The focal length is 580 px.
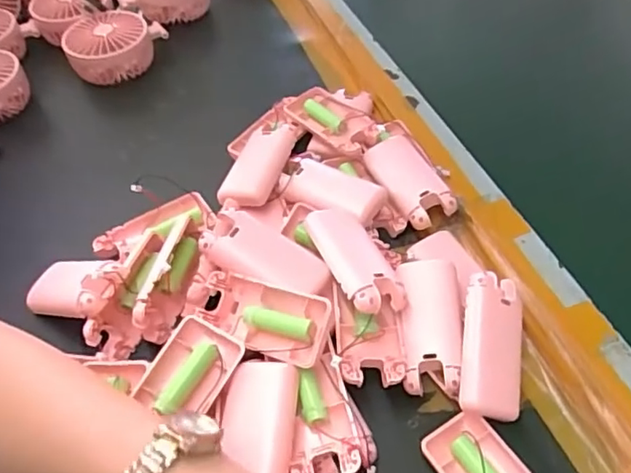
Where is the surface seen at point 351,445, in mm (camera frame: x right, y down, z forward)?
(22, 123, 342)

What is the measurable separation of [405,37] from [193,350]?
73.7 cm

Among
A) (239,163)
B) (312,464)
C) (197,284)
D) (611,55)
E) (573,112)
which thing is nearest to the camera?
(312,464)

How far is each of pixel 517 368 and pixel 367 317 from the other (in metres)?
0.104

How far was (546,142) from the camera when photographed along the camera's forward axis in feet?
3.146

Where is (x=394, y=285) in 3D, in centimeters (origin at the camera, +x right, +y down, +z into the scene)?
(5.4, 3.4, 39.6)

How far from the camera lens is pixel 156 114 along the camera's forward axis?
23.95 inches

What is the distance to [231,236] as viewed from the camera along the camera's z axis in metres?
0.413

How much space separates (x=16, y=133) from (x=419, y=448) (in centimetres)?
48.2

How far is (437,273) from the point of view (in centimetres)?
40.9

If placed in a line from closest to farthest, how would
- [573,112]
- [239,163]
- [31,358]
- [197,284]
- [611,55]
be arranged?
1. [31,358]
2. [197,284]
3. [239,163]
4. [611,55]
5. [573,112]

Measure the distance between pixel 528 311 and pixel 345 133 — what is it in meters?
0.227

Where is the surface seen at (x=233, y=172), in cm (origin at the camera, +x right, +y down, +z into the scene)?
(-7.1, -5.5, 50.7)

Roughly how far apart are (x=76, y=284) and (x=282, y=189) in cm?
17.5

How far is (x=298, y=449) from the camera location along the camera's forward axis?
0.352 metres

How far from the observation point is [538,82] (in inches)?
35.60

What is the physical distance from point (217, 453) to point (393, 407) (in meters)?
0.154

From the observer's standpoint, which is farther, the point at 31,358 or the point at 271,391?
the point at 271,391

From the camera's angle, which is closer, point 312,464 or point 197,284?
point 312,464

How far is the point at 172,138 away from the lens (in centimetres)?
58.8

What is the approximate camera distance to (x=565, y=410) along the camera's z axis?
1.247 ft

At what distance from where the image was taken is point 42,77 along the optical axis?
2.152 ft

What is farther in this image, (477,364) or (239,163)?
(239,163)
